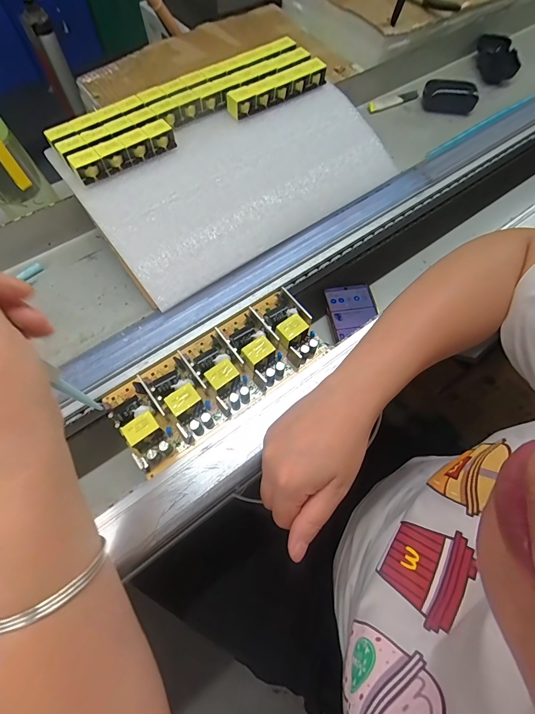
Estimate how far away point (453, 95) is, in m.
0.545
